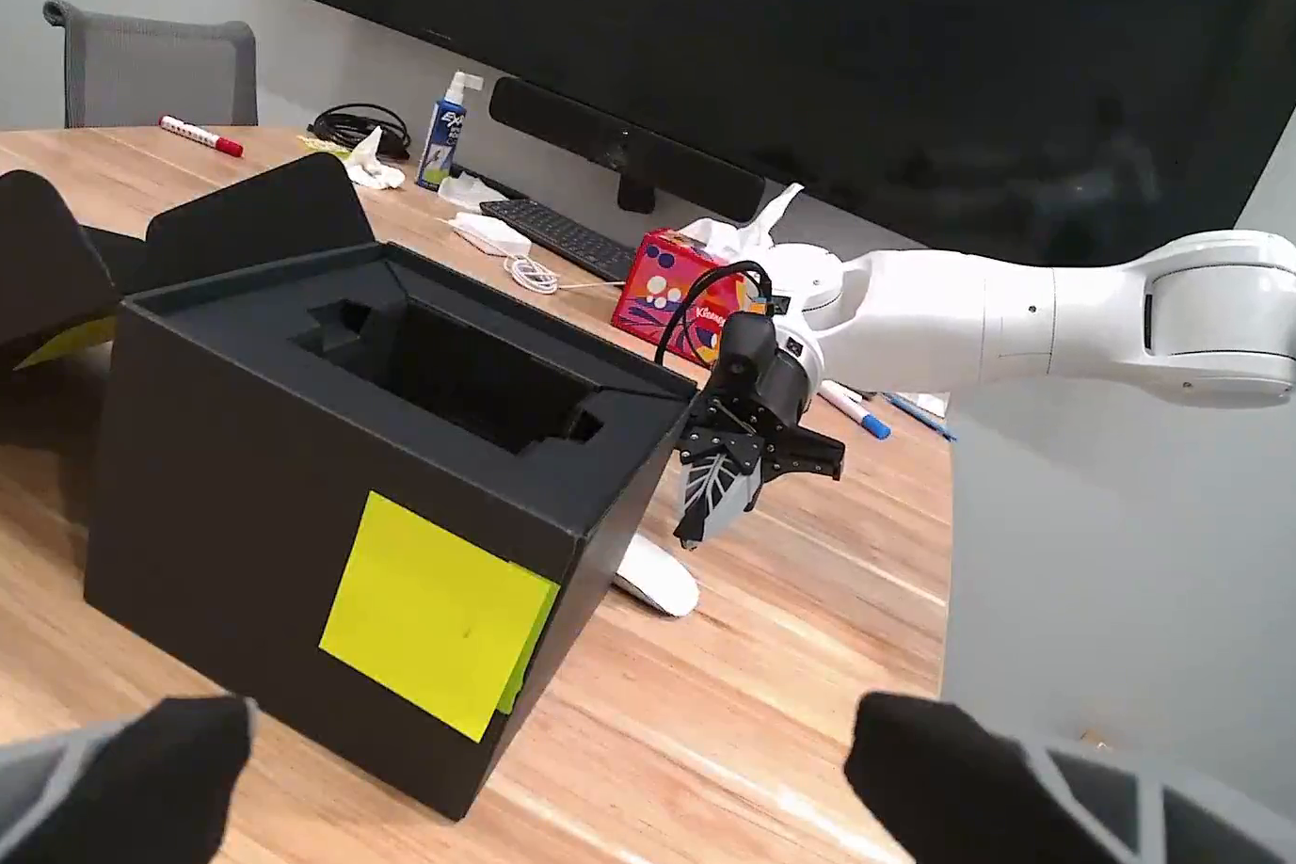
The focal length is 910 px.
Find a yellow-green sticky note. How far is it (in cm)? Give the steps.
Location: (438, 626)
Opposite edges: (342, 574), (524, 667)
Size in the image = sqrt((524 - 342)**2 + (667 - 574)**2) = 204 px
True size ~ 8.0 cm
Distance = focal length * true size / size in the image = 910 * 8.0 / 204 = 35.7 cm
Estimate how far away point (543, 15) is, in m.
1.412
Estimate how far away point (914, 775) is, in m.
0.094
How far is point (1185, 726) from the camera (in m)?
1.522
